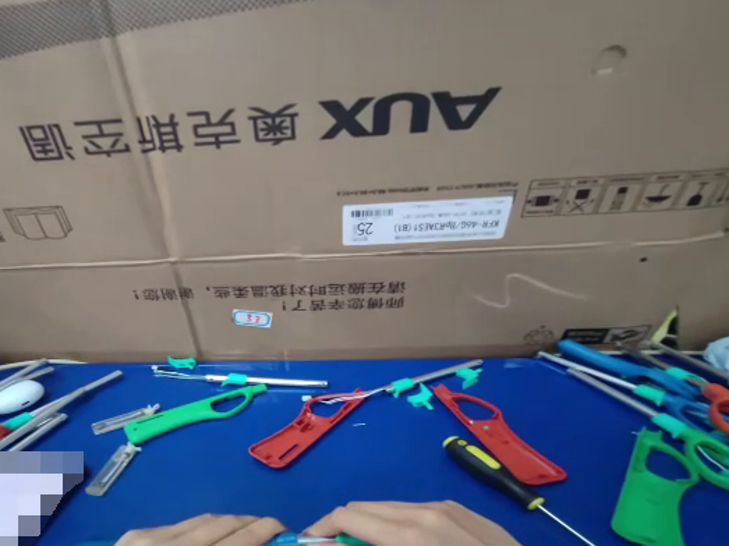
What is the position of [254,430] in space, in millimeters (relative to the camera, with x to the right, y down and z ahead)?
(-99, 190, 375)

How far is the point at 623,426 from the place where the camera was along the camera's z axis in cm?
42.1

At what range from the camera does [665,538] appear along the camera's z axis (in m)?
0.296

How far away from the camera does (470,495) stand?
31.4cm

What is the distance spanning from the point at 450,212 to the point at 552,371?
257 mm

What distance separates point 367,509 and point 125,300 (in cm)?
37.4

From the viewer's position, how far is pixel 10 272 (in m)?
0.423

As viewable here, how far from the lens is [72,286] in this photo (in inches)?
17.38

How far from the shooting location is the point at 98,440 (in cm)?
34.2

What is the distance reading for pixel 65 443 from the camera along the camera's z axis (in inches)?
13.16

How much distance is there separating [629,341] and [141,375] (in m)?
0.557

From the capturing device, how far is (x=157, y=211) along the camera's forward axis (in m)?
0.412

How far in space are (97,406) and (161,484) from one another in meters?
0.157

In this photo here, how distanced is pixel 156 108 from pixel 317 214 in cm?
17.0

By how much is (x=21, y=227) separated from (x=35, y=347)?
0.211m

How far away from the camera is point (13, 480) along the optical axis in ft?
1.158

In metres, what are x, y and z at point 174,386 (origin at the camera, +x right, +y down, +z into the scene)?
(-0.208, 0.164, 0.445)

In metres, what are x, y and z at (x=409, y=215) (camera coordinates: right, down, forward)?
(0.036, -0.065, 0.437)
